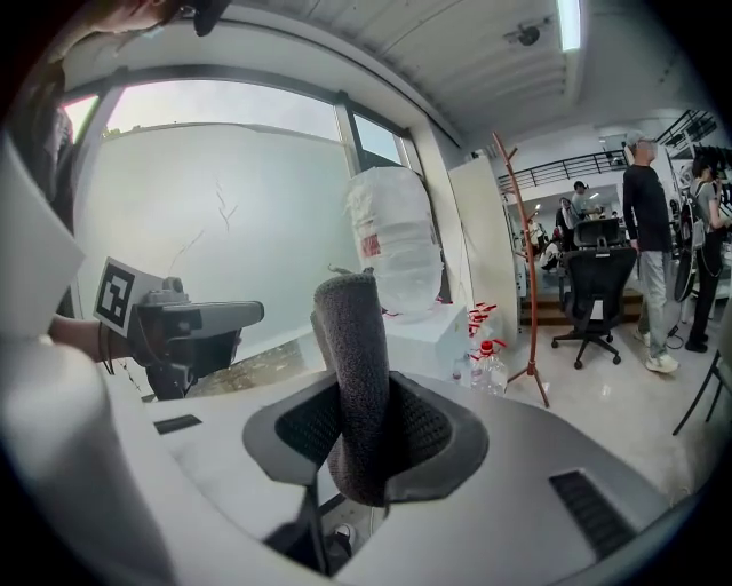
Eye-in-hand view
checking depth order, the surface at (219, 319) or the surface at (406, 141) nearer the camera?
the surface at (219, 319)
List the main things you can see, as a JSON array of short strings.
["rolled grey cloth", "gripper jaws", "large clear water jug", "plastic bottles with red tops", "wooden coat rack", "black office chair", "people", "window", "black-and-white square marker", "ceiling light"]
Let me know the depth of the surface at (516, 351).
132.2 centimeters
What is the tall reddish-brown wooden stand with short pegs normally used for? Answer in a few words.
Hanging coats and hats
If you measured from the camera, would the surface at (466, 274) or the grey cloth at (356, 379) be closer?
the grey cloth at (356, 379)
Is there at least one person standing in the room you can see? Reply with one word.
Yes
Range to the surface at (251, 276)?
71.6 centimeters
